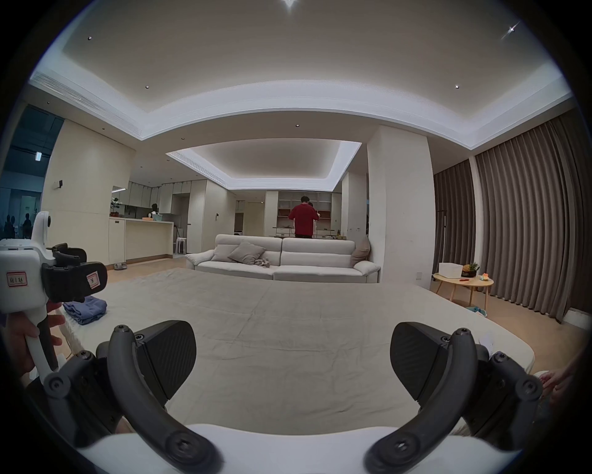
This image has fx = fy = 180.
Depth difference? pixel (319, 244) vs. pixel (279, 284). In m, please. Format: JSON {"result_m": 1.54}
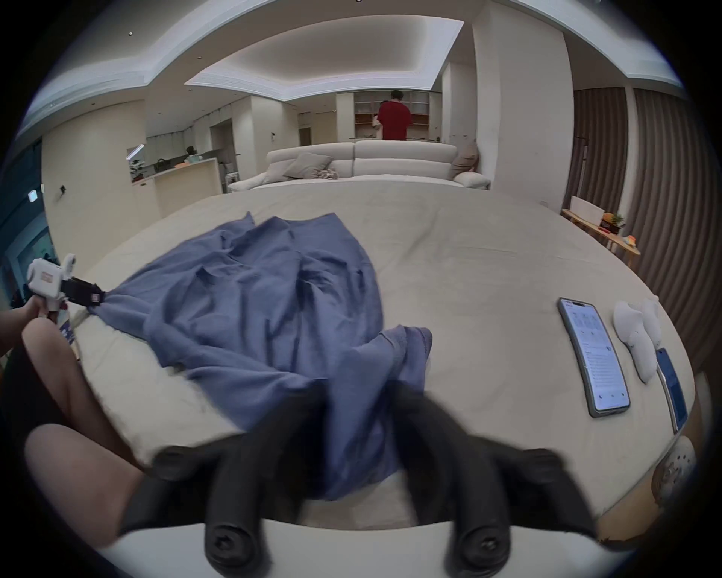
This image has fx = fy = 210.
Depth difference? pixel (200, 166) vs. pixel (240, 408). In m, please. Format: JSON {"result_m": 2.81}
